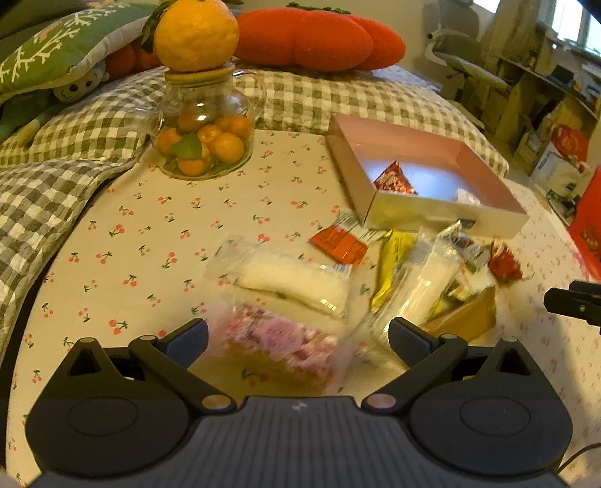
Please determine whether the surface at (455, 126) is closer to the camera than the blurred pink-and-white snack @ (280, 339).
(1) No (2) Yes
1
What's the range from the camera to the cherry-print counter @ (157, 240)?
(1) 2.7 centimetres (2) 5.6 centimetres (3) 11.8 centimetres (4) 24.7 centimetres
4
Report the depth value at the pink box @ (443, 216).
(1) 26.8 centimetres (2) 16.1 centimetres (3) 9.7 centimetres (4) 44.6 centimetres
1
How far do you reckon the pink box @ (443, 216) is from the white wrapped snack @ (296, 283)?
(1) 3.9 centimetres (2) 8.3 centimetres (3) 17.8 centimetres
3
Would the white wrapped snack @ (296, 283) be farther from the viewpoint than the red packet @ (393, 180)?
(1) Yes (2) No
2
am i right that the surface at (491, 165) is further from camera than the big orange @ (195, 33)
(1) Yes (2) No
1
